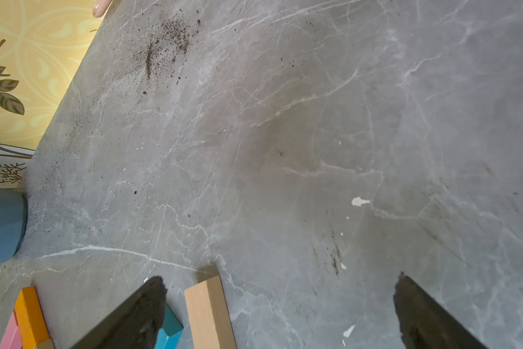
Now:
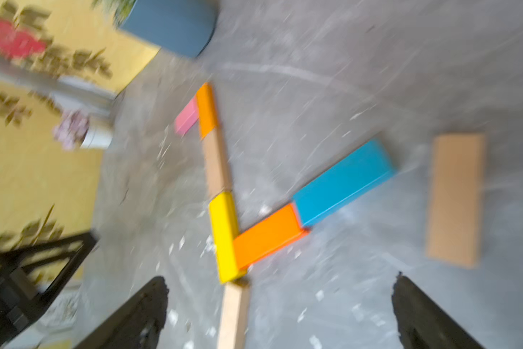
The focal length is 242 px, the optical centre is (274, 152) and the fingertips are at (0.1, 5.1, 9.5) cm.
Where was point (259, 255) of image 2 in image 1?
out of view
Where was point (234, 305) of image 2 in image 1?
out of view
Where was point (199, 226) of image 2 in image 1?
out of view
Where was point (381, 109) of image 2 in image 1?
[157, 267]
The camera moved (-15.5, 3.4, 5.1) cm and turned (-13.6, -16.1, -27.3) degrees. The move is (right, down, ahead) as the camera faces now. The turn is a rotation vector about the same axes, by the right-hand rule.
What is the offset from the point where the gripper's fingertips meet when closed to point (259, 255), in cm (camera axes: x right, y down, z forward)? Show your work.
Match in image 1: out of view, so can't triangulate
Estimated depth ≈ 24.0 cm
Right of the camera ≈ -1.5 cm
Down from the camera ≈ 9.5 cm
From the fingertips = (right, down, depth) - fingertips = (-1.5, 9.5, 24.0) - (0.1, 5.1, 9.5) = (-1.6, 4.4, 14.5) cm
Between the fingers? no
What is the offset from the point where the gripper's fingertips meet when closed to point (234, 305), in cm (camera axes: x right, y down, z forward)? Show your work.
Match in image 1: out of view, so can't triangulate
Estimated depth ≈ 24.7 cm
Right of the camera ≈ -4.2 cm
Down from the camera ≈ 14.5 cm
From the fingertips = (right, down, depth) - fingertips = (-4.2, 14.5, 24.7) - (0.1, 5.1, 9.5) = (-4.3, 9.4, 15.2) cm
Between the fingers? no
